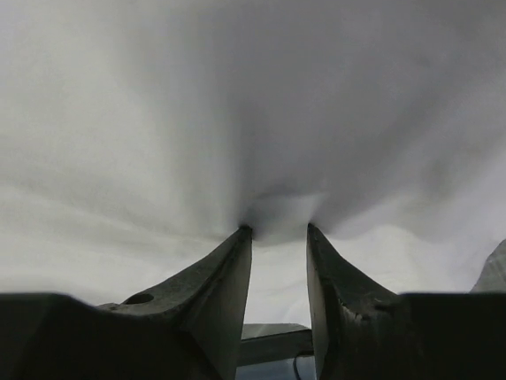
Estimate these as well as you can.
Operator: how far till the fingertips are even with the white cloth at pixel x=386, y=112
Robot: 14 millimetres forward.
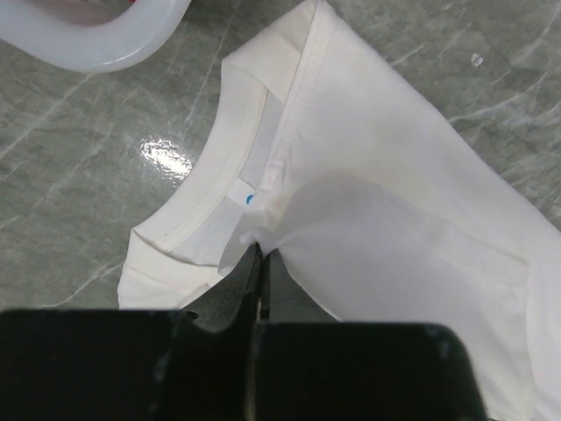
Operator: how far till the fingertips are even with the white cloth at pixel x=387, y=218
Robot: 61 millimetres forward.
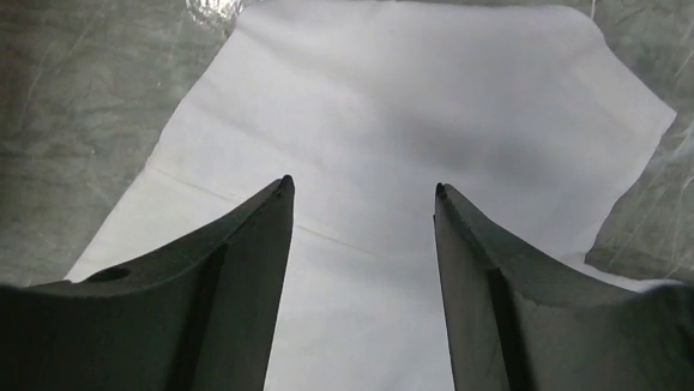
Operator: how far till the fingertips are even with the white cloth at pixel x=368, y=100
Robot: 76 millimetres forward.
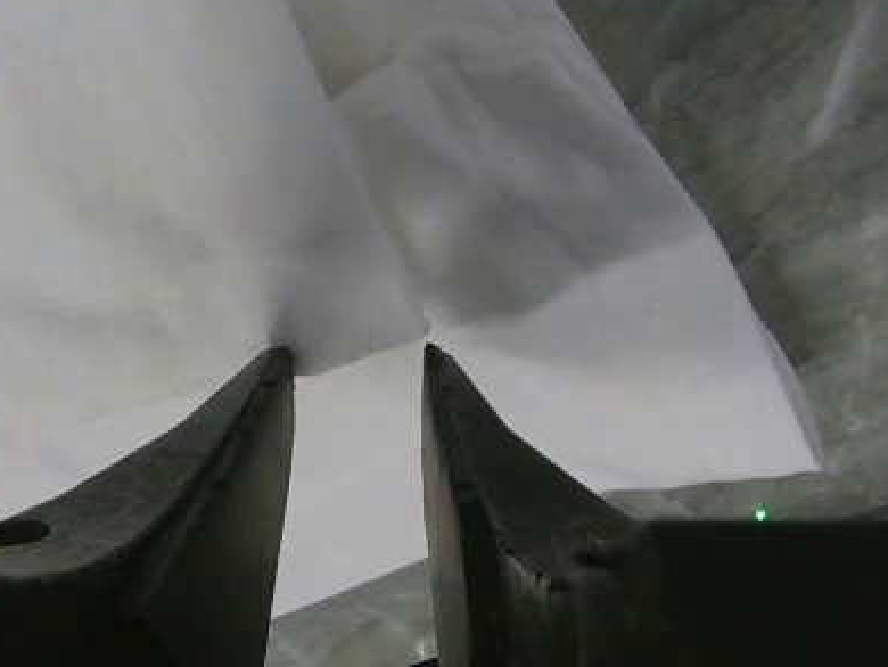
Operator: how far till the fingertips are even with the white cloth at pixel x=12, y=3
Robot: 13 millimetres forward.
